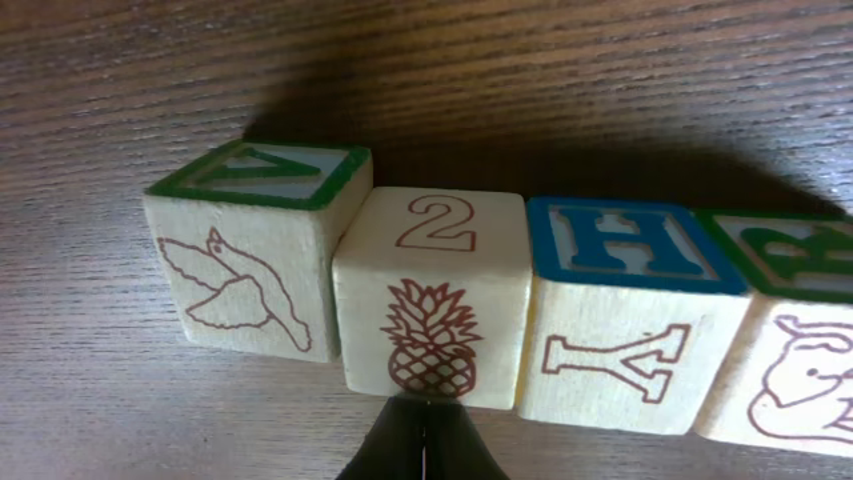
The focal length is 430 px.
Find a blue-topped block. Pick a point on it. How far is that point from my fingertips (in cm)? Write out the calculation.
Where the fingertips would meet: at (421, 397), depth: about 9.5 cm
Blue-topped block: at (608, 242), depth: about 7.1 cm
Forward = object depth - fingertip depth = 7.1 - 9.5 = -2.4 cm
Right of the fingertips: about 3.1 cm
Down from the fingertips: about -3.4 cm
Straight-line distance = sqrt(forward^2 + right^2 + down^2) = sqrt((-2.4)^2 + 3.1^2 + (-3.4)^2) = 5.2 cm
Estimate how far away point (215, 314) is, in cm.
7.7
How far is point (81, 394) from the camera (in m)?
0.145
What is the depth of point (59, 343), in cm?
13.4
